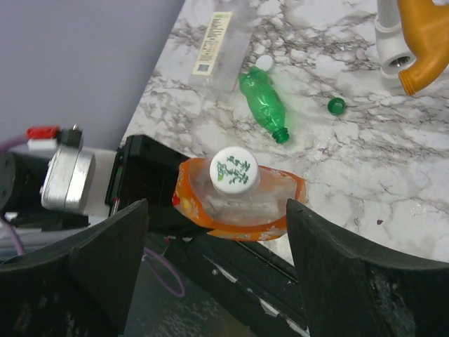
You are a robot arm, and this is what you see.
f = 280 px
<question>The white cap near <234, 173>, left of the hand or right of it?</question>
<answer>Right</answer>
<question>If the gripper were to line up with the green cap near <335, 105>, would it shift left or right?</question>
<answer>Right</answer>
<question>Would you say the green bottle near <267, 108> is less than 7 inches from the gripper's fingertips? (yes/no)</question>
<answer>No</answer>
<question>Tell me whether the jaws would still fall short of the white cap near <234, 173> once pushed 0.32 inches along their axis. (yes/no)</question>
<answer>Yes</answer>
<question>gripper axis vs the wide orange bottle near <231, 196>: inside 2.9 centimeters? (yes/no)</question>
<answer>Yes</answer>
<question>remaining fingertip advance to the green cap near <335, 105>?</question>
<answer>32.5 centimeters</answer>
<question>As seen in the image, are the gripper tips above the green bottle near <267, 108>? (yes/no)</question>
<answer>No</answer>
